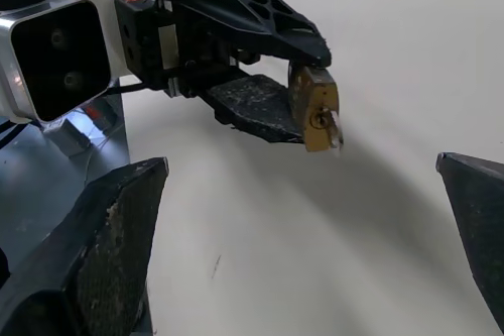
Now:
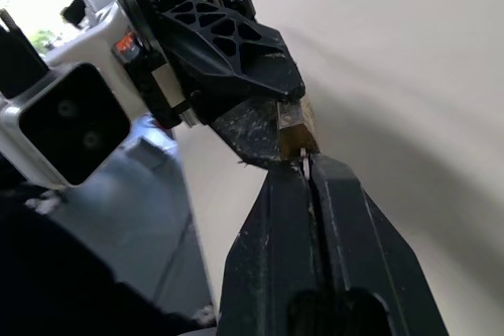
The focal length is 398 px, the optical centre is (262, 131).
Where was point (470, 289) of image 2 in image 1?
[410, 294]
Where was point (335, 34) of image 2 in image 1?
hidden
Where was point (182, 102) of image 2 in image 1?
[175, 67]
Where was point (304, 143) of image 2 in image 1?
moved
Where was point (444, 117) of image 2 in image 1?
[402, 140]
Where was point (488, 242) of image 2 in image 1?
[430, 254]
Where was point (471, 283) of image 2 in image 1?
[411, 288]
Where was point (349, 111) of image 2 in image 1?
hidden
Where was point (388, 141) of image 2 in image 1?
[348, 154]
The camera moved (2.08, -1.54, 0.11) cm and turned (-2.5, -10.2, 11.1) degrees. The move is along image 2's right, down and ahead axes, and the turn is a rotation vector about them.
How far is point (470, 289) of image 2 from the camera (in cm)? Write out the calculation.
In image 1: (410, 294)
Lens distortion: small
Without the rotation = (410, 294) rotated by (2.5, 10.2, -11.1) degrees = (524, 248)
Parallax in x = 524 − 470 = 54 px
Pixels from centre = 524 − 262 = 262 px
Depth = (focal length × move right − pixels from centre × move ahead) / parallax = (398 × 2.08 − 262 × 0.11) / 54 = (827.84 − 28.82) / 54 = 799.02 / 54 = 14.8 cm
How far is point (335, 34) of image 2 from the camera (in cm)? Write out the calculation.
In image 1: hidden, so can't triangulate
Depth ≈ 30.4 cm
